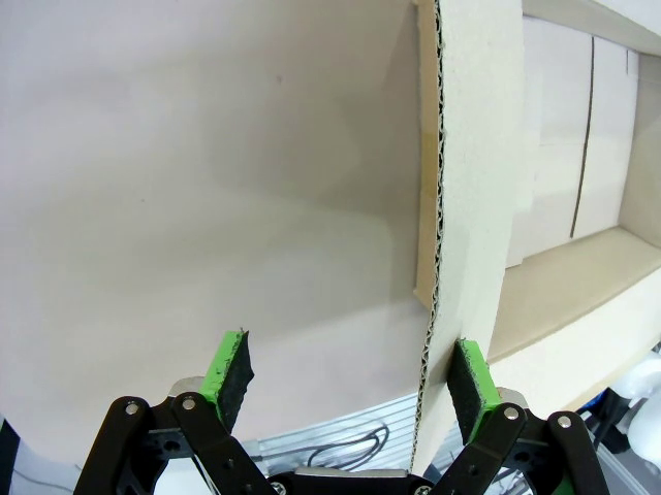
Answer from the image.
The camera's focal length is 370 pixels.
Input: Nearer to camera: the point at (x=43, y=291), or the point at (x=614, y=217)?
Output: Pretty sure it's the point at (x=43, y=291).
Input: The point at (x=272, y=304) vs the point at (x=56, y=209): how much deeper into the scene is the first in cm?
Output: Close to 8.7 cm.
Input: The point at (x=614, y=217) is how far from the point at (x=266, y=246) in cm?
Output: About 44.7 cm.
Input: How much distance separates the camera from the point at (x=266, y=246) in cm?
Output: Estimated at 27.0 cm.
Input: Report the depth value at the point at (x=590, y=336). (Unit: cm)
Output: Its depth is about 27.6 cm.
